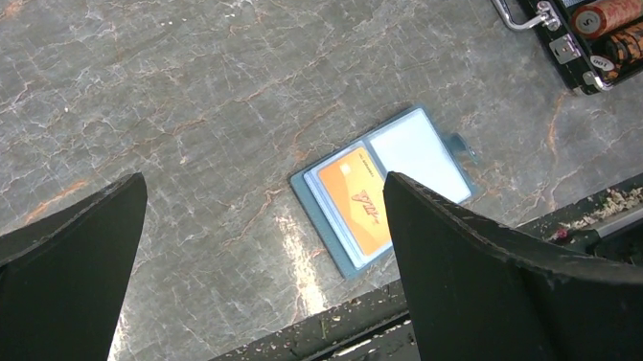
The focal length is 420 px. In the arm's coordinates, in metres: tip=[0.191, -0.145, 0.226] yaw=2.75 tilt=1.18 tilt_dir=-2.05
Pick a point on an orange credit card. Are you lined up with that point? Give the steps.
Orange credit card: pixel (352, 181)
Spot straight below the gripper: (211, 226)
Gap right in the picture ≈ 0.125 m
Gap up in the picture ≈ 0.042 m
Picture right, in the arm's axes = (cos(yaw), sin(yaw)) = (cos(2.75), sin(2.75)) = (-0.924, 0.382)
Picture up, in the arm's axes = (-sin(yaw), cos(yaw)) = (-0.382, -0.924)
Move = gap right * picture right + gap up * picture up = 0.125 * (-0.924, 0.382) + 0.042 * (-0.382, -0.924) = (-0.132, 0.009) m
New position = tip + move = (0.191, -0.145) + (-0.132, 0.009) = (0.059, -0.136) m
Length of the move = sqrt((-0.132)^2 + 0.009^2) = 0.132 m
Lined up (within 0.02 m)? 0.132 >= 0.02, so no
